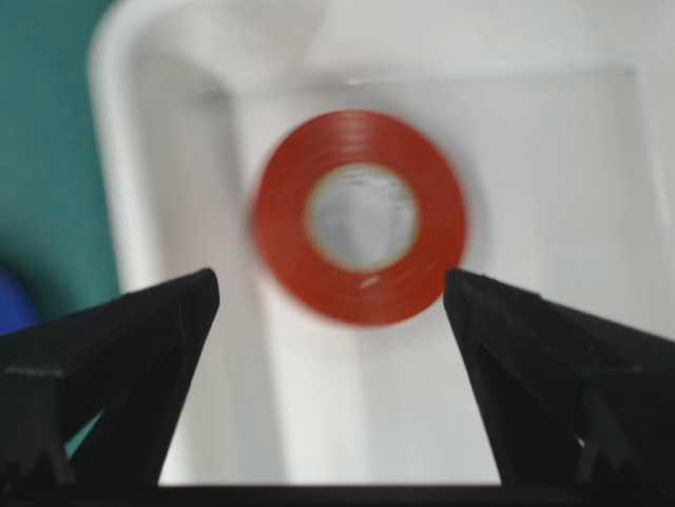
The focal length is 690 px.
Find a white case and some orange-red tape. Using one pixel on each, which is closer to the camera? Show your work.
White case: at (569, 160), depth ≈ 25.9 cm
Orange-red tape: at (360, 302), depth ≈ 22.7 cm
Compare the depths: 22.7 < 25.9
Answer: orange-red tape
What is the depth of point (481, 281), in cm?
13.6
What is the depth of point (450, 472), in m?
0.245
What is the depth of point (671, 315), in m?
0.261
